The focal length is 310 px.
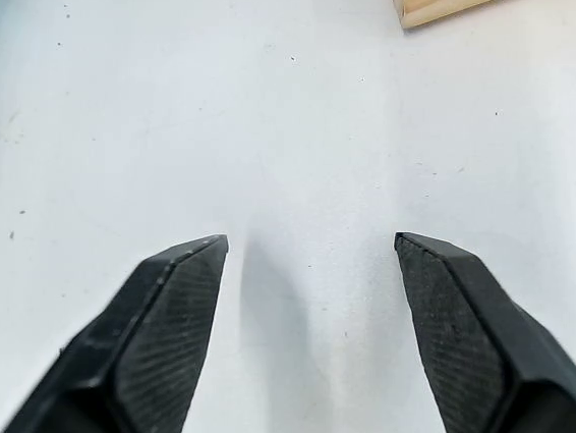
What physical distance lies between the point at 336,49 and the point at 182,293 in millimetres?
112

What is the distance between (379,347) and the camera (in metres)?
0.098

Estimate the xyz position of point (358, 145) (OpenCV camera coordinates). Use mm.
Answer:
(27, -27, 117)

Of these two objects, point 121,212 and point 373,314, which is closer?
point 373,314

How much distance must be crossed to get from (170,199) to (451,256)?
10.5cm

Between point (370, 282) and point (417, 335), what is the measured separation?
25 millimetres

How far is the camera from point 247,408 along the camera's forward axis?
0.342 feet

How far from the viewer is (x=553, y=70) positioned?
0.351 ft

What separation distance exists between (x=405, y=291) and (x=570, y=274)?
0.052m

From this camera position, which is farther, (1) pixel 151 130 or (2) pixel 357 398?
(1) pixel 151 130

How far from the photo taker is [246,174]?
125mm

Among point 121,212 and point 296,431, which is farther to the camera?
point 121,212

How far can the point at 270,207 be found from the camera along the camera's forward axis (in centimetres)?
11.9

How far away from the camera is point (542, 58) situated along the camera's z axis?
4.28 inches

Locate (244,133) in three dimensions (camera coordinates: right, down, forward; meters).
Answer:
(-0.017, -0.034, 0.129)

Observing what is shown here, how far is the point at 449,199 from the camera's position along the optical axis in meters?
0.105

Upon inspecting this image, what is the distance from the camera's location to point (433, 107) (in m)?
0.115

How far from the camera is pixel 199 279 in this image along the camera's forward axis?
8.3 cm

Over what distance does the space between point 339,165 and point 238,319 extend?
68 mm

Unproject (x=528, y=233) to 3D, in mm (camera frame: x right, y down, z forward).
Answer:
(79, 6, 96)

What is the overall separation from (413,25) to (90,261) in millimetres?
161
